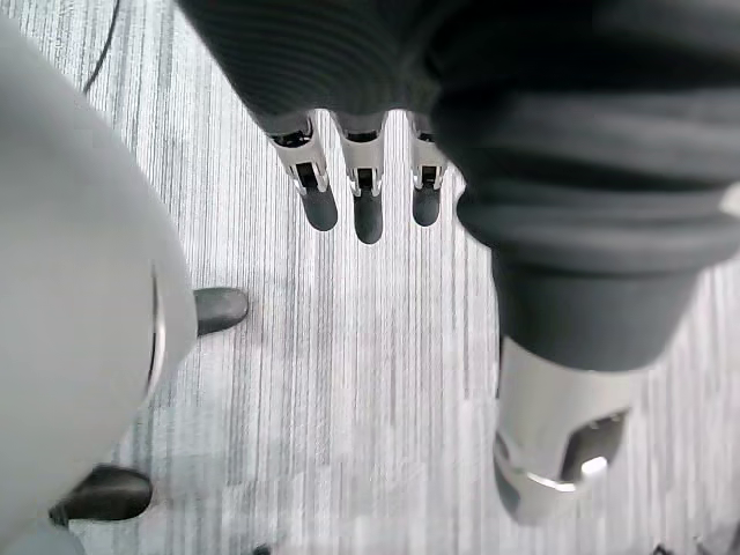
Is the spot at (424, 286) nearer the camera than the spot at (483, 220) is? No
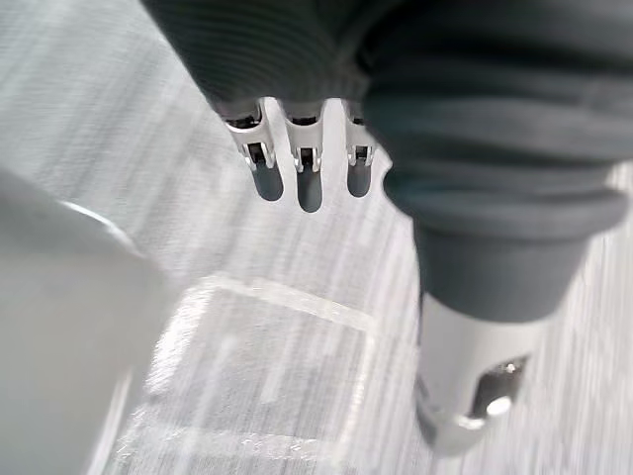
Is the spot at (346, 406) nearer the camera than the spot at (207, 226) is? No
